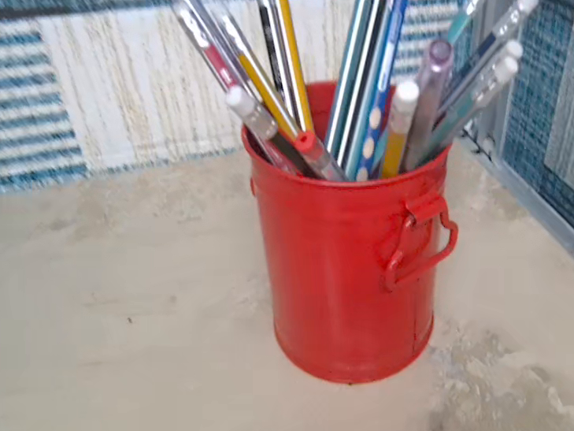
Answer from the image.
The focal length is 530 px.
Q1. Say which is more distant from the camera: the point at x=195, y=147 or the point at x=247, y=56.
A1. point at x=195, y=147

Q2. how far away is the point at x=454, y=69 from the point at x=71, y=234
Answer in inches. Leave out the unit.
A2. 11.2

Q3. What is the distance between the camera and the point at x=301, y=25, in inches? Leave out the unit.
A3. 17.7

